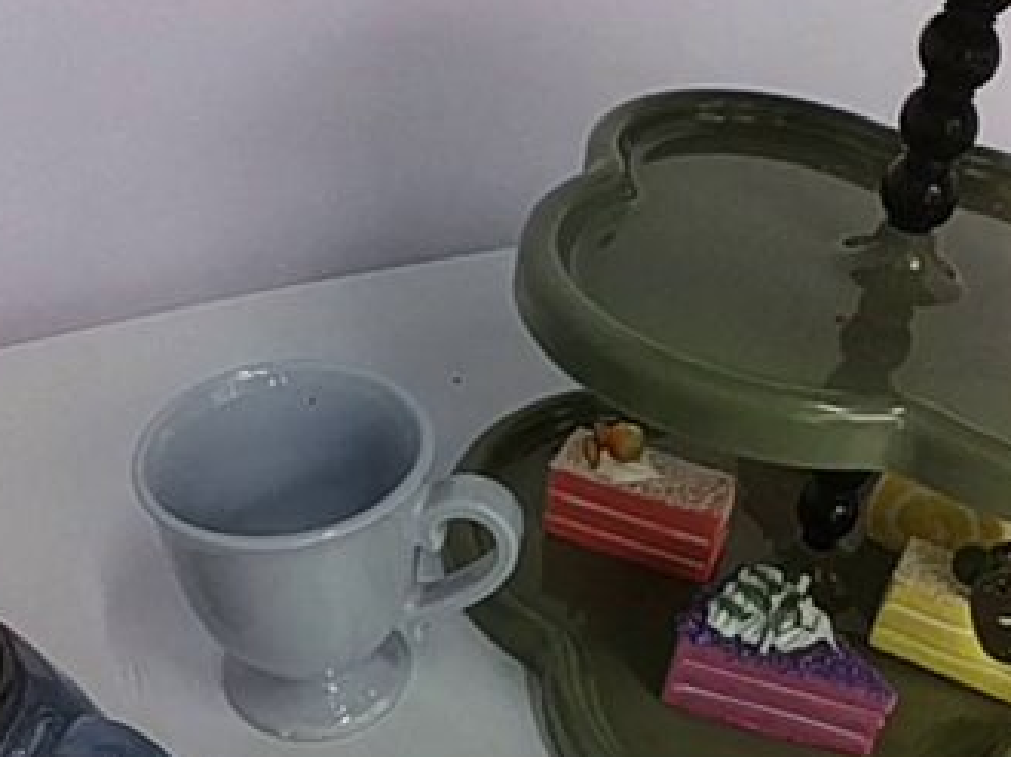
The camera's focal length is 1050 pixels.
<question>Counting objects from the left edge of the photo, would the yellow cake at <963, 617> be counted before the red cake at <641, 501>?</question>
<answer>no</answer>
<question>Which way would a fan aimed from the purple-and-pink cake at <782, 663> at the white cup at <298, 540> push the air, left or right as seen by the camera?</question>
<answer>left</answer>
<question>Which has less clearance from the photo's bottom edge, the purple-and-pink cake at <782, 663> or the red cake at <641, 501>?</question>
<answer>the purple-and-pink cake</answer>
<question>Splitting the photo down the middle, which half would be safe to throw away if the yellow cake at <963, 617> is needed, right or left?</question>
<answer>left</answer>
